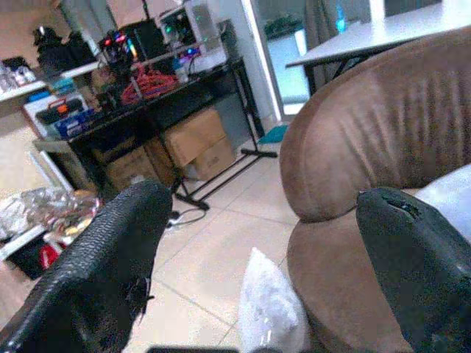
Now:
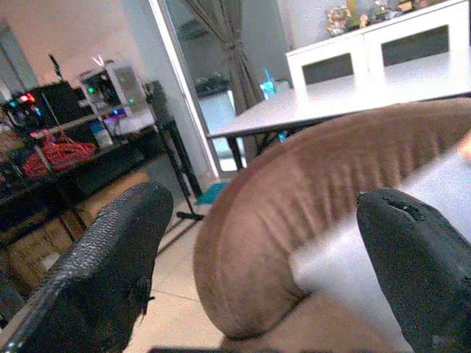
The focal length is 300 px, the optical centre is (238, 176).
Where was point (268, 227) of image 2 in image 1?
[345, 132]
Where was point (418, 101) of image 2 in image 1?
out of view
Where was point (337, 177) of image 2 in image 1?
[413, 91]
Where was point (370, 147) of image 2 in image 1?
[450, 62]
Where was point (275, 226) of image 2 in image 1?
[351, 132]
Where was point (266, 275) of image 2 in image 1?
[340, 171]
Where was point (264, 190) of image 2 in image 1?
[344, 101]
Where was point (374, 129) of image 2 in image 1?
[458, 44]
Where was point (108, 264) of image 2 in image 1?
on the gripper
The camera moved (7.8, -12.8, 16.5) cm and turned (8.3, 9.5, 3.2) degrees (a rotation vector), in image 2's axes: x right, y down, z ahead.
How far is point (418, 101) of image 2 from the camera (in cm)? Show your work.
In image 1: out of view, so can't triangulate
Estimated depth ~ 72.6 cm
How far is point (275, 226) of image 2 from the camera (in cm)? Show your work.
In image 1: (351, 132)
Lens distortion: small
With the camera's turn undone = (351, 132) rotated by (-8.3, -9.5, -3.2) degrees = (295, 172)
Shift in y = 172 - 226 = -54 px
Pixels from centre = 172 - 176 = -4 px
Depth = (focal length * move down - pixels from centre * move ahead) / shift = (300 * (-12.8) - (-4) * 16.5) / (-54) = (-3840 - (-66)) / (-54) = -3774 / (-54) = 69.9 cm
